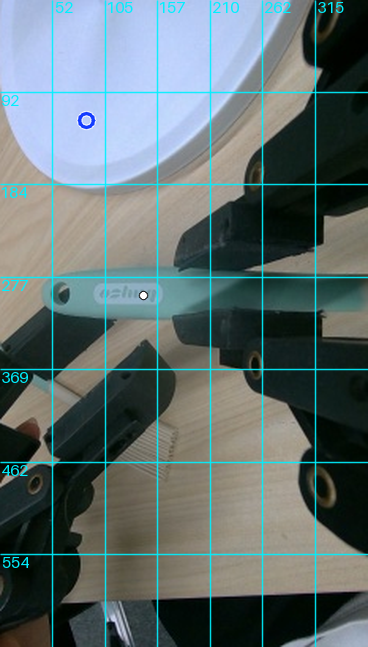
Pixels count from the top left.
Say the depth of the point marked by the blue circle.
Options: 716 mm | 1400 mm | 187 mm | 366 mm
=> 187 mm
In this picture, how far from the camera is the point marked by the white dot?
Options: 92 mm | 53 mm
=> 92 mm
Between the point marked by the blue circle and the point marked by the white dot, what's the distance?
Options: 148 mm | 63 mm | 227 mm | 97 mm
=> 148 mm
